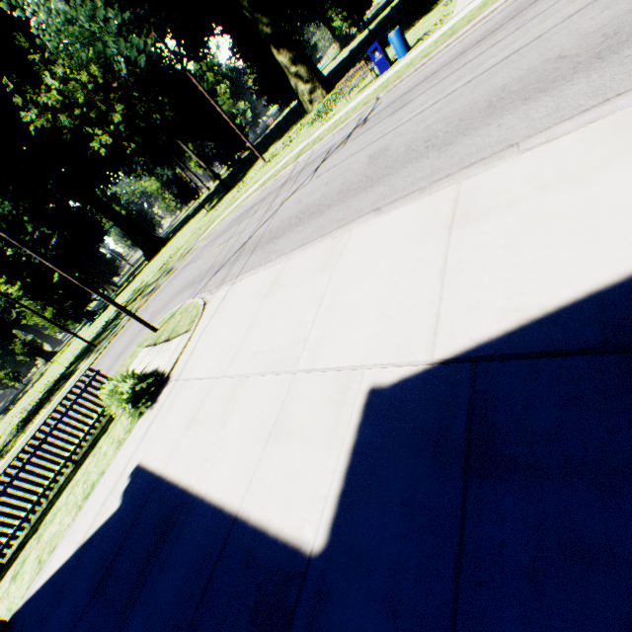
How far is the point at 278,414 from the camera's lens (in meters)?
4.29

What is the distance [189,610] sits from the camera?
3.25 metres

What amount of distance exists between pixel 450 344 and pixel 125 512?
19.6ft

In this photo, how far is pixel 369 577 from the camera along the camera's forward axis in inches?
92.7

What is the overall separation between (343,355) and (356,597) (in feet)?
7.90

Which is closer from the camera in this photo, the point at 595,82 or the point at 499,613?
the point at 499,613

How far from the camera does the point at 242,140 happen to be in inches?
1598

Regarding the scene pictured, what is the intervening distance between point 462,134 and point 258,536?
22.8 ft

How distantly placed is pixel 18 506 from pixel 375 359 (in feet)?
34.5

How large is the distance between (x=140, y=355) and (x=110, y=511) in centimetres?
702

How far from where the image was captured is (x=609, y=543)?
1700mm

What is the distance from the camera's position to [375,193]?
6.79m

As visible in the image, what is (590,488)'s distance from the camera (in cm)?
188

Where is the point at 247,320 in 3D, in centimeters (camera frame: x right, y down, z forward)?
(-153, 10, 702)

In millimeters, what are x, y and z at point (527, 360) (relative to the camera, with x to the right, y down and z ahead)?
(1722, 365, 2568)

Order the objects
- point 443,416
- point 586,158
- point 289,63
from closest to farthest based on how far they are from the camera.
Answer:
point 443,416
point 586,158
point 289,63

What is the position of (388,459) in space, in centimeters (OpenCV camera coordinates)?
(65, 129, 284)

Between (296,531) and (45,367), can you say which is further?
(45,367)

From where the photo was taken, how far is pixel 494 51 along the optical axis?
737 cm

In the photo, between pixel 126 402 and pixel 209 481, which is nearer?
pixel 209 481

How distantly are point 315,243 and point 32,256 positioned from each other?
175 ft

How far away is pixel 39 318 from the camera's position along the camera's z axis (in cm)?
4572

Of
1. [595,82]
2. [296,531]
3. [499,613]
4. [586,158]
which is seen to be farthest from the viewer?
[595,82]
